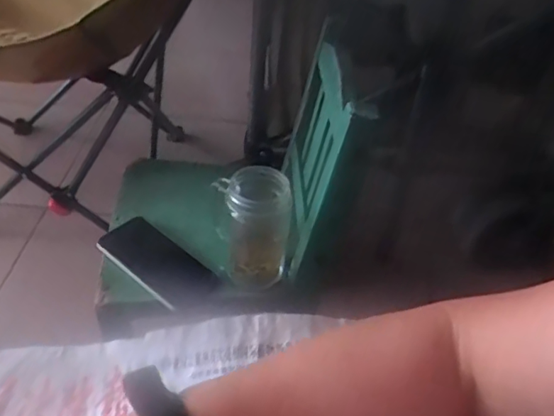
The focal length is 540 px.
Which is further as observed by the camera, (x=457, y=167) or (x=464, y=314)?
(x=457, y=167)

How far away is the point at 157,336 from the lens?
16.06 inches

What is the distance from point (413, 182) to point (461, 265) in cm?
20.3

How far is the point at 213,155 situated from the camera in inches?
54.16

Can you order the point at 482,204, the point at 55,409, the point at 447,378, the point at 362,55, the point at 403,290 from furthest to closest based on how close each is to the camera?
the point at 482,204
the point at 403,290
the point at 362,55
the point at 55,409
the point at 447,378

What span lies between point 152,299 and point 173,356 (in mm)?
268

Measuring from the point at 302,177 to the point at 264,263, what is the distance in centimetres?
12.4

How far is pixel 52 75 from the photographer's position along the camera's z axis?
85.7 cm

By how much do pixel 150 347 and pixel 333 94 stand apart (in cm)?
33.3

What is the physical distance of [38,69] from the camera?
2.636 ft

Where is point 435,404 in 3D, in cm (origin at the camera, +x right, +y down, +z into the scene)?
(8.7, 10.9, 30.2)

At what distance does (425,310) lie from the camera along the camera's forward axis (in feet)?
1.105

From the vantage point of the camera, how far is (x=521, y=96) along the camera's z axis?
35.84 inches

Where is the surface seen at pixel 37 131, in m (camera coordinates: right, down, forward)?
(-0.609, -0.194, 1.367)

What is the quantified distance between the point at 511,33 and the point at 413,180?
35.2cm

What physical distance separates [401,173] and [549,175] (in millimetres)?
262

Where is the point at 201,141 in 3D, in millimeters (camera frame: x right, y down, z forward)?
(-196, -171, 1400)

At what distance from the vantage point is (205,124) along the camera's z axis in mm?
1512

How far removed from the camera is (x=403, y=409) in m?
0.300

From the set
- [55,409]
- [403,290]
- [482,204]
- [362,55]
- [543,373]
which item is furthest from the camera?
[482,204]

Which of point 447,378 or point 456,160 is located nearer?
point 447,378

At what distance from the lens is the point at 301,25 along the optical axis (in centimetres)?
79.4

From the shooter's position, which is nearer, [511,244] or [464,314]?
[464,314]
